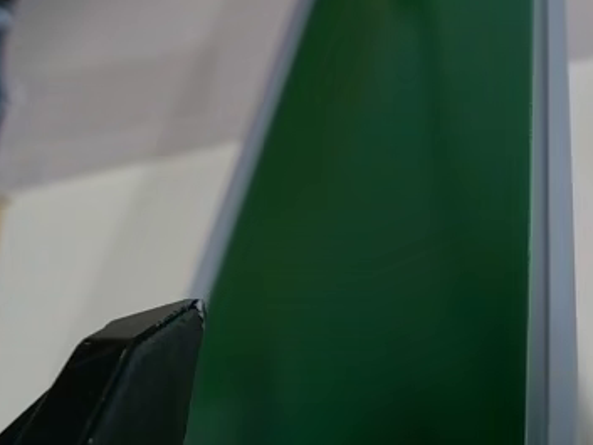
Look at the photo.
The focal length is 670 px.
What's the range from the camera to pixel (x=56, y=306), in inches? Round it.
11 inches.
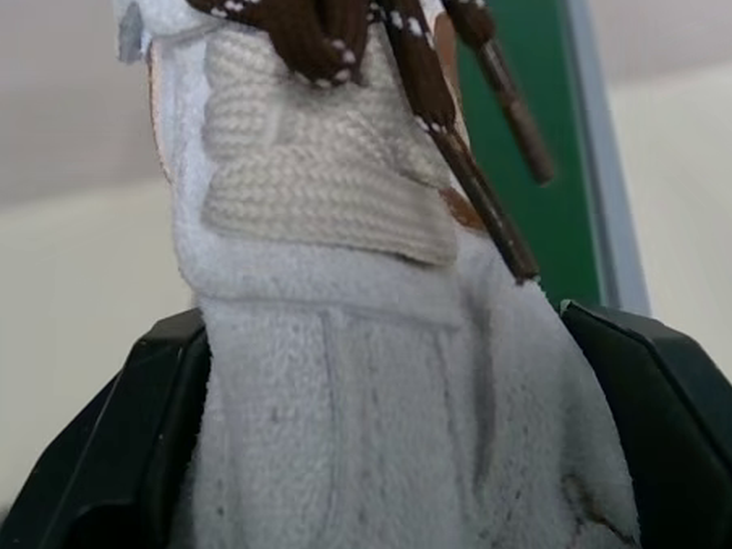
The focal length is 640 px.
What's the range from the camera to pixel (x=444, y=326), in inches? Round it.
3 inches.
